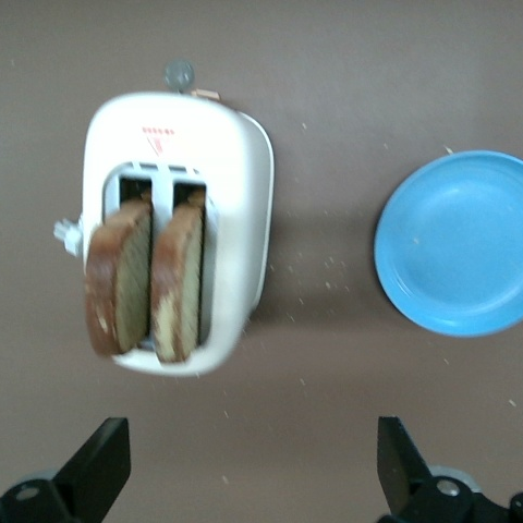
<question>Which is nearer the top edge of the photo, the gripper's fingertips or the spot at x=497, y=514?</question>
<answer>the gripper's fingertips</answer>
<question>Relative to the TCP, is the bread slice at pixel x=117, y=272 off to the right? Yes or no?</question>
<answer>no</answer>
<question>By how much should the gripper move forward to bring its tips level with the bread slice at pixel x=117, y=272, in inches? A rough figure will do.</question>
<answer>about 4 inches</answer>
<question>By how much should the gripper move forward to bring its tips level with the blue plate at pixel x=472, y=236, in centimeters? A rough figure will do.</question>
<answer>about 30 centimeters</answer>
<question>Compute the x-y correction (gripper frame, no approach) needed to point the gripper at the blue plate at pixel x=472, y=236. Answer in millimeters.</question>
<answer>right: 217 millimeters and up: 69 millimeters</answer>
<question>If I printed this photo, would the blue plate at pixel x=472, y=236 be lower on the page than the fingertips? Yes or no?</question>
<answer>no</answer>
